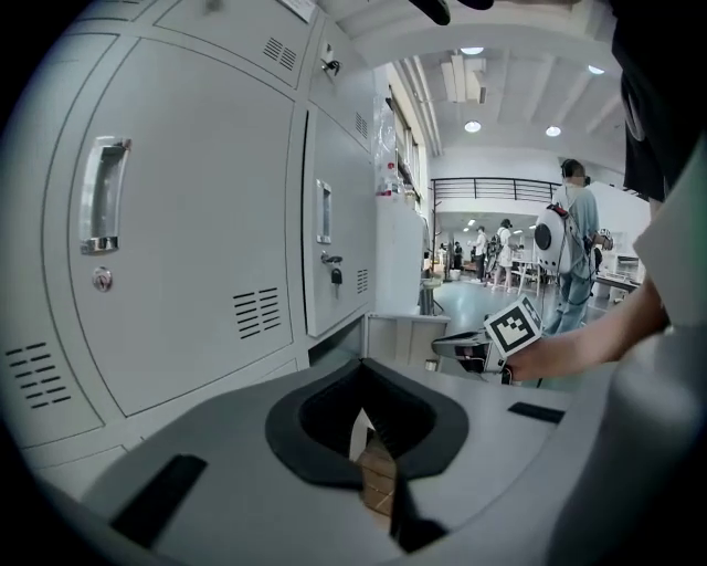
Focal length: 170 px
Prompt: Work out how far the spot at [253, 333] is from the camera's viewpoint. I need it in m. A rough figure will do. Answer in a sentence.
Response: Looking through the camera, the spot at [253, 333] is about 0.21 m away.

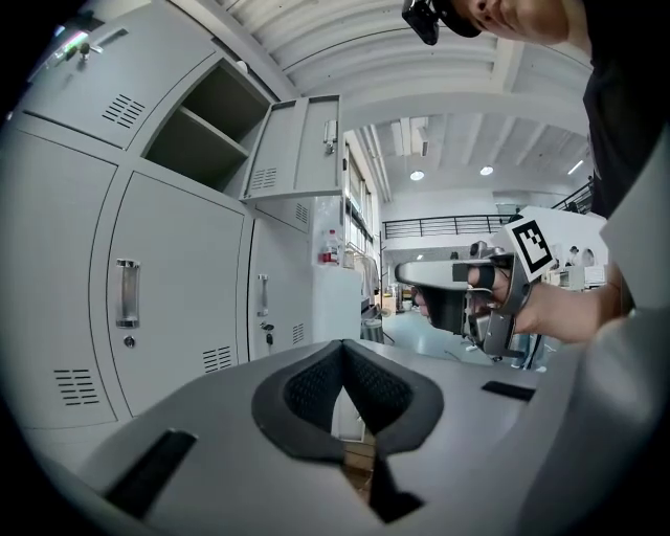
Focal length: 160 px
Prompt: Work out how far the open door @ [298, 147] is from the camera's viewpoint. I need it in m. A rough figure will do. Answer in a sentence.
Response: Looking through the camera, the open door @ [298, 147] is about 0.37 m away.

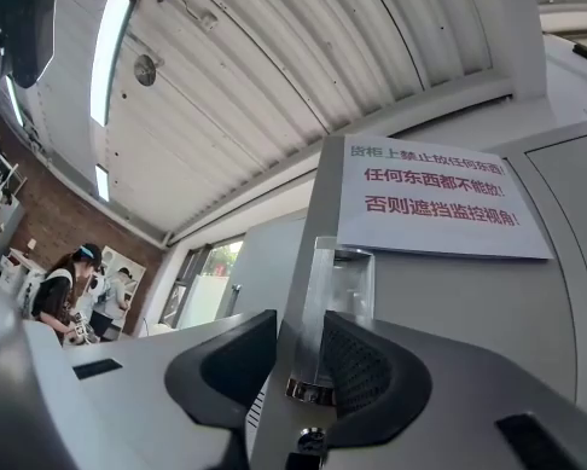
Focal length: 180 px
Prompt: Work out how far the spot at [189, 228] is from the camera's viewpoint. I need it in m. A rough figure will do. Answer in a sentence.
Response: Looking through the camera, the spot at [189, 228] is about 2.98 m away.

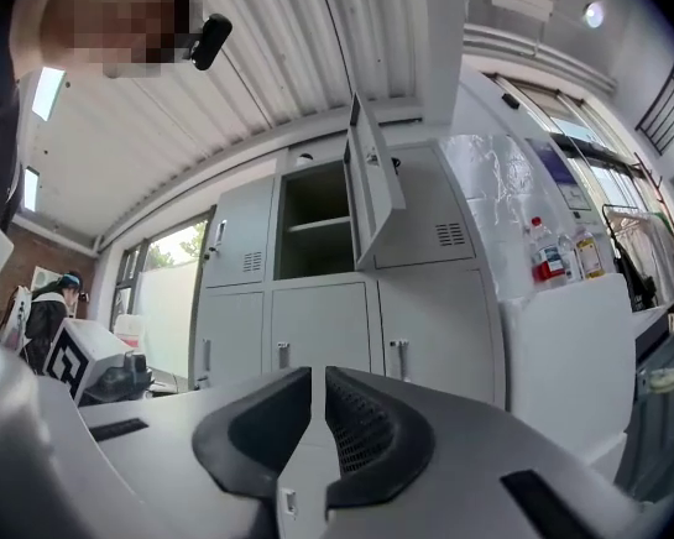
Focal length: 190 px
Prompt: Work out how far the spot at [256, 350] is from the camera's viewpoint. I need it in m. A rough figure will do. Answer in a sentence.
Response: Looking through the camera, the spot at [256, 350] is about 0.47 m away.

